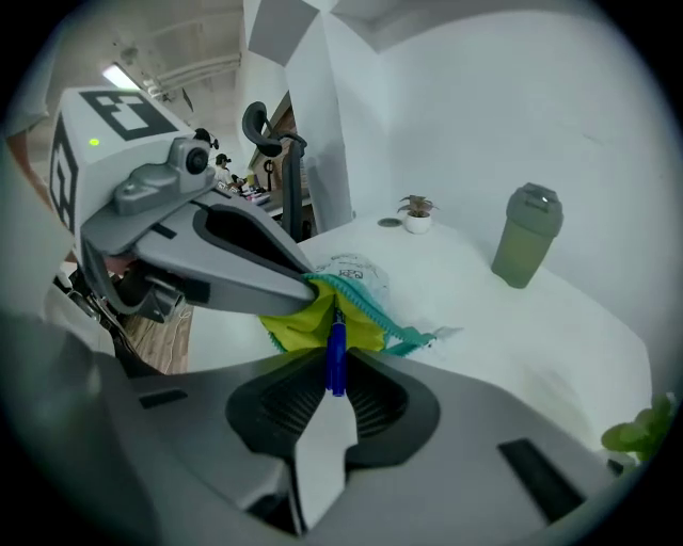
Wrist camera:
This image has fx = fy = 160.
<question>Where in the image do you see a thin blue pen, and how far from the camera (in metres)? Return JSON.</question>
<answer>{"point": [336, 350], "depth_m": 0.109}</answer>
